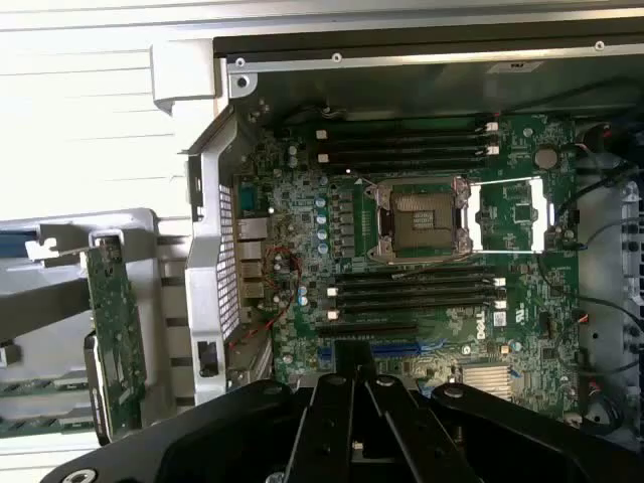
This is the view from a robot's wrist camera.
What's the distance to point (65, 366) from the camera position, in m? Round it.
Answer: 0.38 meters
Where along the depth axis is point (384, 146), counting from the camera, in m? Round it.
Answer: 0.35 meters
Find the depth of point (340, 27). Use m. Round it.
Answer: 0.36 meters
